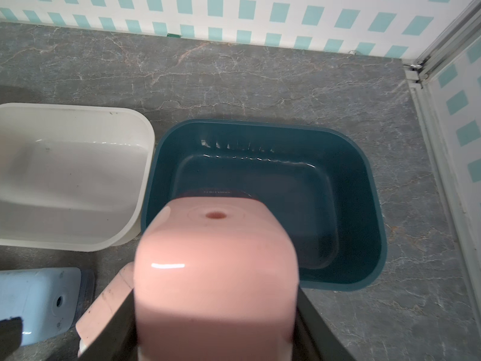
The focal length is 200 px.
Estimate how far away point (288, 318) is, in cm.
6.9
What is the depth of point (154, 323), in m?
0.067
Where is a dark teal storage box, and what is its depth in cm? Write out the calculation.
Position in the image: (366, 200)
Endpoints: (150, 174), (383, 222)
Span in the image = sqrt((383 - 150)^2 + (222 - 174)^2) = 238 px
True span: about 24.8 cm
Depth = focal length * true span / span in the image = 200 * 24.8 / 238 = 20.8 cm
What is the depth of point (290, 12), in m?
0.372
